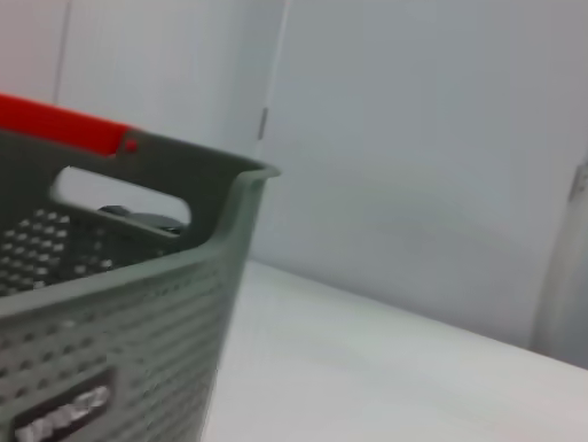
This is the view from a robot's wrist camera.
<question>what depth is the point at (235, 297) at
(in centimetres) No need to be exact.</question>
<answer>The point at (235, 297) sits about 41 cm away.</answer>
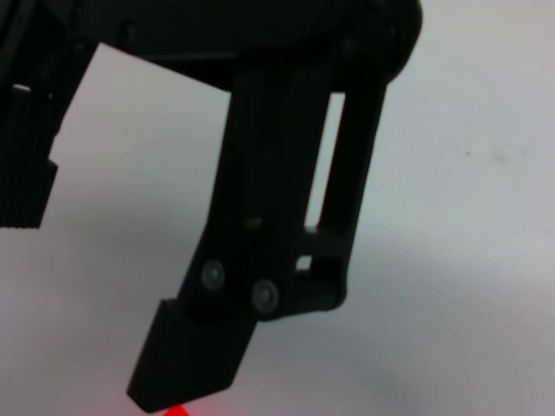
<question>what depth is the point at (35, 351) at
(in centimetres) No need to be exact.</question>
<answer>The point at (35, 351) sits about 21 cm away.</answer>
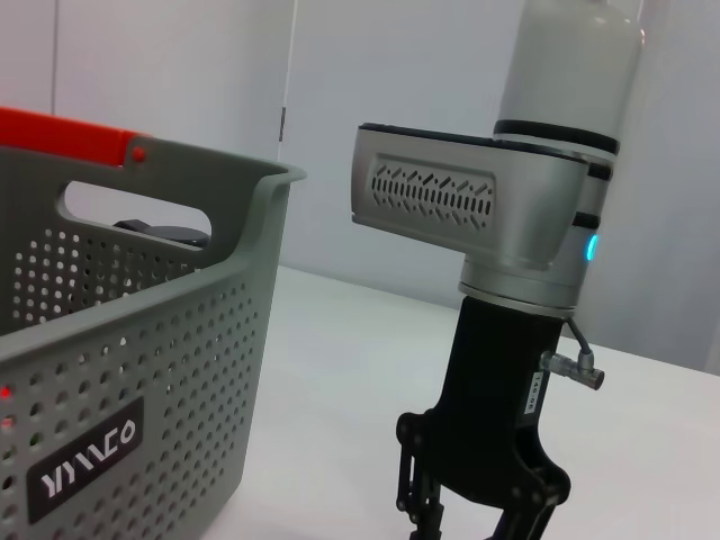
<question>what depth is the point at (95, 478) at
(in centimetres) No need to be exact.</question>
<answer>The point at (95, 478) sits about 25 cm away.</answer>
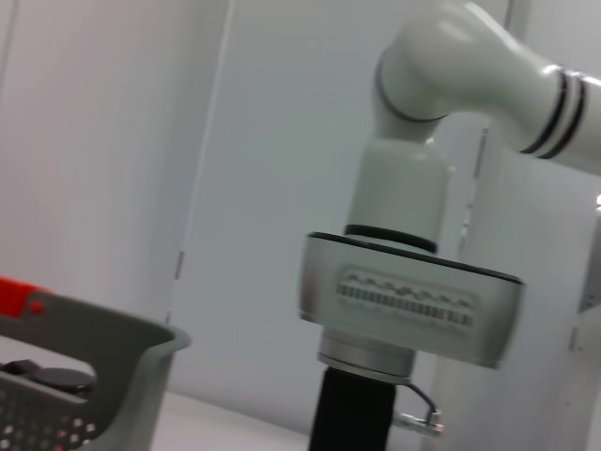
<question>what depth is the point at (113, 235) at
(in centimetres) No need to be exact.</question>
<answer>The point at (113, 235) sits about 69 cm away.</answer>
